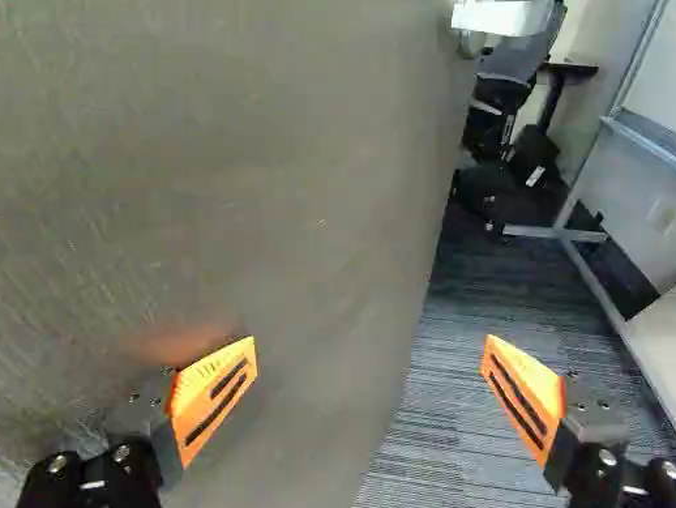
depth of the surface at (546, 432) (centimetres)	11.2
depth to the surface at (645, 476) (centimetres)	8.9
the surface at (490, 217) z-depth (centimetres)	185.0
closest to lens, the surface at (470, 188) or the surface at (513, 353)	surface at (513, 353)
the surface at (552, 186) vs the surface at (112, 457) closest	surface at (112, 457)
